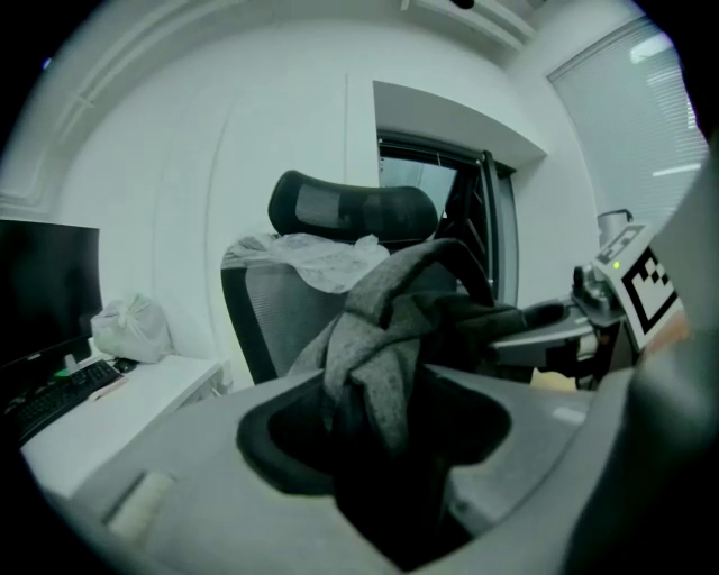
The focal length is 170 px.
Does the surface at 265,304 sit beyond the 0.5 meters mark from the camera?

no

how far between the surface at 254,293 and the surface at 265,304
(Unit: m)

0.028

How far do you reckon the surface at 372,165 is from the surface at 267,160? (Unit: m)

0.332

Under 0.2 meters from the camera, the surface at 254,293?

no

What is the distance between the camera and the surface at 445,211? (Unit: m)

1.161

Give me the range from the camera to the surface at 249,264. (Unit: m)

0.256

